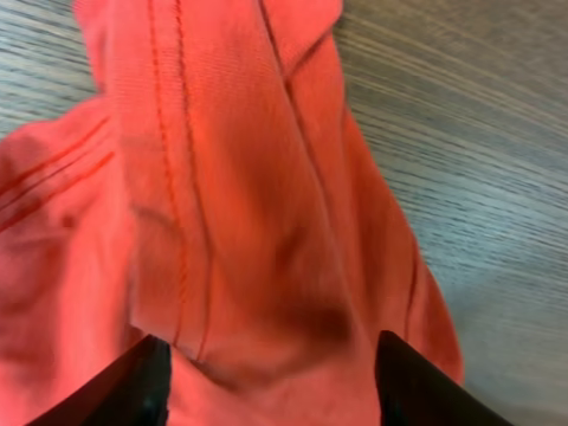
Query: What is the true 3D distance from the point at <546, 95> to the point at <336, 228>? Roughly is fine.
Result: about 0.10 m
Query: Camera distance of the point at <283, 49>? Roughly is fine.
Result: about 0.11 m
Query: depth of the point at <107, 85>
Roughly is fine.
Result: about 0.10 m
Query: Let me know the depth of the point at <546, 95>. Roughly is fine.
Result: about 0.15 m
Query: Is the point at <180, 231> nearer than 0.047 m to the camera or not? True or false?
Result: false
Query: is the point at <232, 193> nearer to camera compared to the point at <131, 383>
True or false?
Result: false
Query: Any idea how far the point at <232, 193> is from the point at <107, 85>? Roughly is fine.
Result: about 0.04 m
